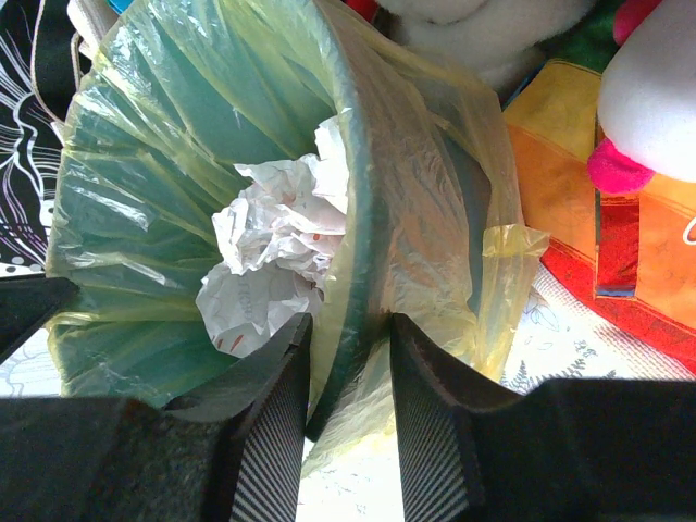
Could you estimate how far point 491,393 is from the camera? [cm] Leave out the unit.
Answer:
8
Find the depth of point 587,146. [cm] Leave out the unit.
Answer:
28
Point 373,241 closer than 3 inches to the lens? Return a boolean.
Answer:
false
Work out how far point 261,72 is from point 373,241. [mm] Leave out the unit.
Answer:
161
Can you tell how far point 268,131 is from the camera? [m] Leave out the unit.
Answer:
0.28
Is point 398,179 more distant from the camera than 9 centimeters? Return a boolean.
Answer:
true
